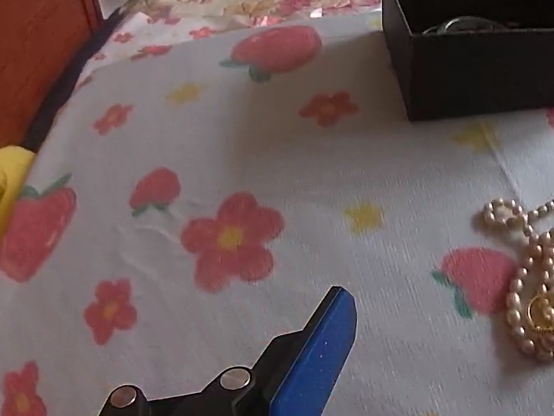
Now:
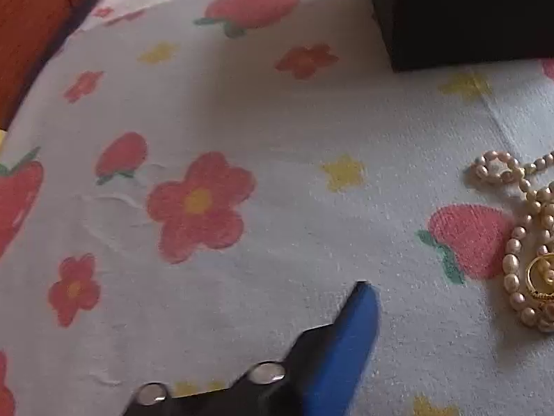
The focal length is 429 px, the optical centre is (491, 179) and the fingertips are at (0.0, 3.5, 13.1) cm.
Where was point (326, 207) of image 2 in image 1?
[349, 247]
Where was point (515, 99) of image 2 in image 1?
[521, 150]
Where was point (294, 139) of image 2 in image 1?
[319, 183]
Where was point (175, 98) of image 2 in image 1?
[205, 138]
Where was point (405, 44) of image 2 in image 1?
[421, 97]
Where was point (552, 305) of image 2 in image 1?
[549, 337]
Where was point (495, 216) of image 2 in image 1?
[501, 258]
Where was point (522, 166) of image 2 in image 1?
[525, 212]
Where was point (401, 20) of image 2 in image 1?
[417, 76]
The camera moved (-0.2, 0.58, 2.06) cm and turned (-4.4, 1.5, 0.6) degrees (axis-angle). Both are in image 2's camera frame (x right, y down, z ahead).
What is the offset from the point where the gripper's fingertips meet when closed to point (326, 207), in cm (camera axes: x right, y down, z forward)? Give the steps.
In image 1: (349, 247)
Lens distortion: too large to triangulate
Estimated depth ≈ 16.1 cm
Right of the camera ≈ -6.6 cm
Down from the camera ≈ 1.1 cm
From the fingertips = (right, down, depth) - fingertips = (-6.6, 1.1, 16.1) - (0.0, 3.5, 13.1) = (-6.6, -2.4, 3.0) cm
Between the fingers? no
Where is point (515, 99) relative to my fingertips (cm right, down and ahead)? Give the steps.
In image 1: (521, 150)
Lens distortion: small
Corrected for the turn = (521, 150) rotated by (4.4, -1.5, -0.6) degrees = (509, 116)
Parallax in y = 116 - 99 = 17 px
Pixels from centre = 116 - 179 = -63 px
Depth = (focal length * move down - pixels from centre * move ahead) / parallax = (429 * 0.58 - (-63) * 2.06) / 17 = (248.82 - (-129.78)) / 17 = 378.6 / 17 = 22.3 cm
Right of the camera = (x - centre x) * depth / focal length = (515 - 491) * 22.3 / 429 = 1.2 cm
Down from the camera = (y - centre y) * depth / focal length = (99 - 179) * 22.3 / 429 = -4.2 cm
From the fingertips = (right, down, depth) - fingertips = (1.2, -4.2, 22.3) - (0.0, 3.5, 13.1) = (1.2, -7.7, 9.2) cm
Between the fingers? no
